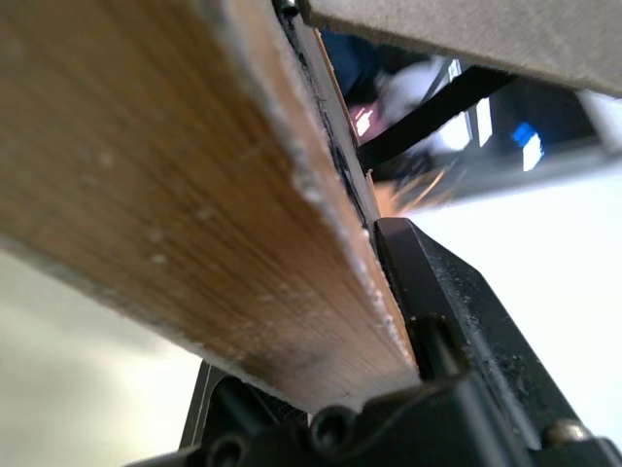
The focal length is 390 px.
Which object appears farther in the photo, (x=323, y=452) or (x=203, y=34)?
(x=323, y=452)

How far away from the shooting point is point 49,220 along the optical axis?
46mm

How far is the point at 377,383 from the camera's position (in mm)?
90

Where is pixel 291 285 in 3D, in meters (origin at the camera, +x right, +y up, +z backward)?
(-0.002, -0.008, -0.061)

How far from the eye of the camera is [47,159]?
40mm

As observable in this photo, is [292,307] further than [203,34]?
Yes

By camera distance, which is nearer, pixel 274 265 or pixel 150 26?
pixel 150 26

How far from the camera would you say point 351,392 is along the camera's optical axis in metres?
0.092

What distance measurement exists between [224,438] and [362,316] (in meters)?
0.034

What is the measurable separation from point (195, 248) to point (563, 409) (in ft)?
0.232

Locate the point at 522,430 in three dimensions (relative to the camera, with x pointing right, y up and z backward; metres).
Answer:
(0.037, -0.034, -0.064)

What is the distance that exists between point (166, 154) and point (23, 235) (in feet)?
0.072

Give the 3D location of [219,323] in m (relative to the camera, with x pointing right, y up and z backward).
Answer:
(-0.015, -0.016, -0.066)

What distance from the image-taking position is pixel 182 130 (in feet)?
0.133

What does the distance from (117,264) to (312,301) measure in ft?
0.100

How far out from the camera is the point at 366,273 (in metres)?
0.064

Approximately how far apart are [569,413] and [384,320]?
0.037 m

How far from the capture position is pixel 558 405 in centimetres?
6.9

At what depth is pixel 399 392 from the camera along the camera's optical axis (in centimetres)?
5.9

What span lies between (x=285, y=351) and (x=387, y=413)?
26 mm

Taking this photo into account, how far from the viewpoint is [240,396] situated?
8.6 centimetres
